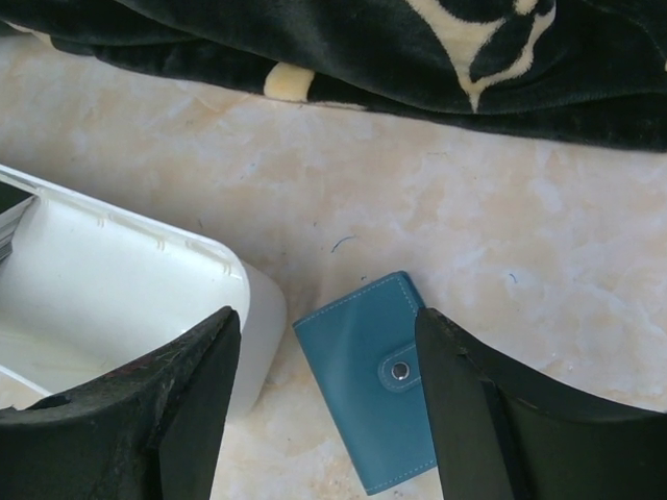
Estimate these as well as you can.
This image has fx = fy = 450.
The scene depth at the spot at 150,49 is 354mm.
Of the two, the spot at 197,403 and the spot at 379,155, the farther is the spot at 379,155.
The spot at 379,155 and the spot at 498,174 are 78mm apart.
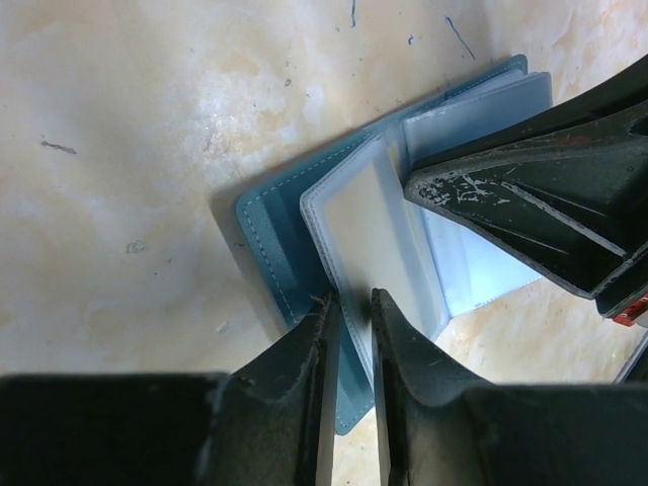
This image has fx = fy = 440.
The scene depth at the spot at 273,78 is 138mm.
Of the two, the spot at 37,167 and the spot at 425,101, the farther is the spot at 425,101.
The spot at 496,259 and the spot at 586,39 are 144mm apart.
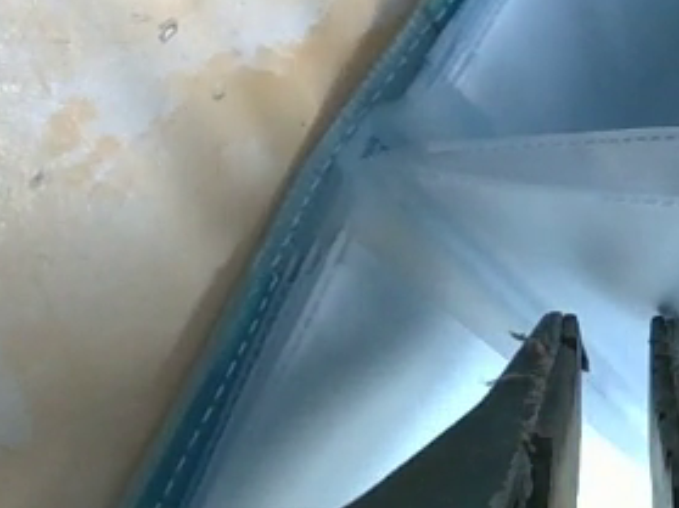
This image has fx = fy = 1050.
The scene depth at the spot at 383,54 is 151mm.
Of the two, the spot at 434,497 and the spot at 3,348, the farther is the spot at 3,348.
The spot at 383,54 and the spot at 302,309 are 37mm apart.
